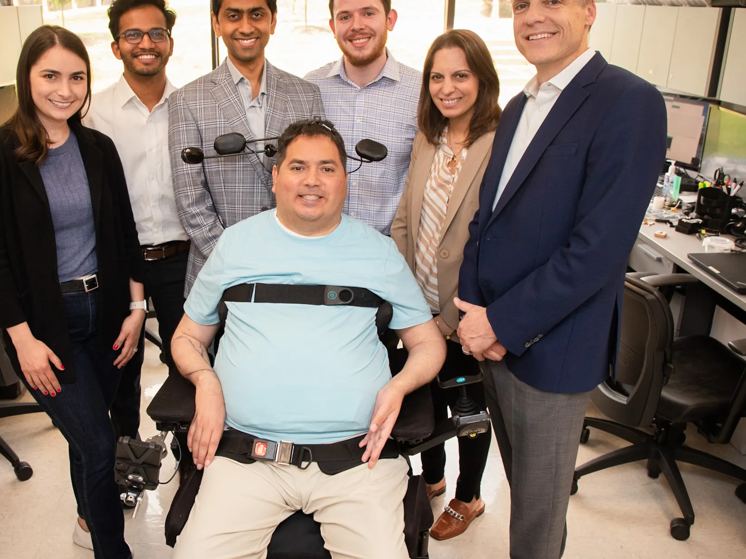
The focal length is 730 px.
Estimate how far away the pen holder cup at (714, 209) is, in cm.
329.7
